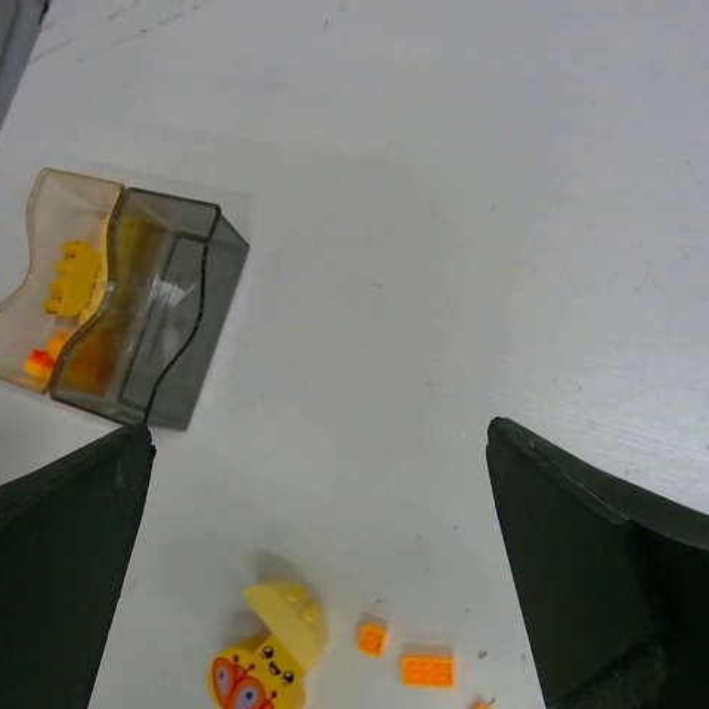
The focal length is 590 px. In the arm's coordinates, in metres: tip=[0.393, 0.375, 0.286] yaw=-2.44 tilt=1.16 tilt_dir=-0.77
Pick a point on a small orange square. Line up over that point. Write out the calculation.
Small orange square: pixel (372, 635)
Going straight down, the gripper lands at: (424, 488)
Gap right in the picture ≈ -0.036 m
Gap up in the picture ≈ -0.091 m
Picture right, in the arm's axes = (cos(yaw), sin(yaw)) = (cos(-2.44), sin(-2.44)) = (-0.764, -0.645)
Picture up, in the arm's axes = (-sin(yaw), cos(yaw)) = (0.645, -0.764)
Move = gap right × picture right + gap up × picture up = -0.036 × (-0.764, -0.645) + (-0.091) × (0.645, -0.764) = (-0.031, 0.093) m
New position = tip + move = (0.393, 0.375) + (-0.031, 0.093) = (0.362, 0.468) m
Length of the move = √((-0.031)² + 0.093²) = 0.098 m
Lined up before the move (within 0.02 m)? 0.098 ≥ 0.02, so no
